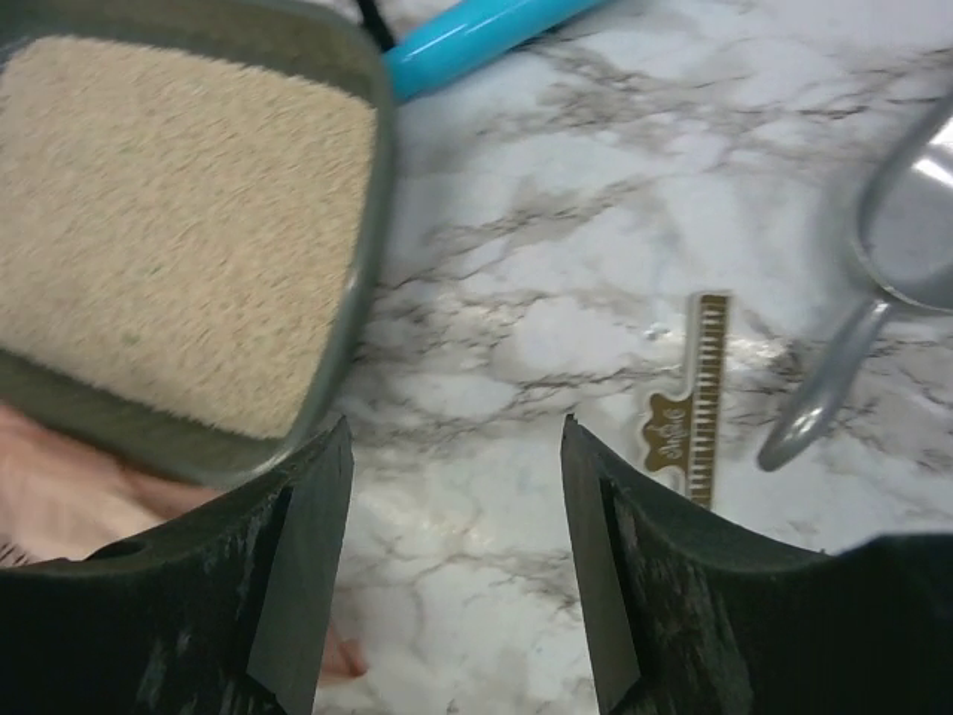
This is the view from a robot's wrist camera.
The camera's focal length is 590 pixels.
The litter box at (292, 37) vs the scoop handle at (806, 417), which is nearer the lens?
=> For the litter box at (292, 37) versus the scoop handle at (806, 417), closer to the camera is the scoop handle.
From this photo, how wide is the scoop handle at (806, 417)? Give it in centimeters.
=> For the scoop handle at (806, 417), the width is 1.8 centimeters.
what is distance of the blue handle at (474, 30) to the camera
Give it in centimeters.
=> The blue handle at (474, 30) has a depth from the camera of 31.0 centimeters.
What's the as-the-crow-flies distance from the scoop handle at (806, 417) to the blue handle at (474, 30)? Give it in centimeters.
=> The scoop handle at (806, 417) and the blue handle at (474, 30) sit about 25.7 centimeters from each other.
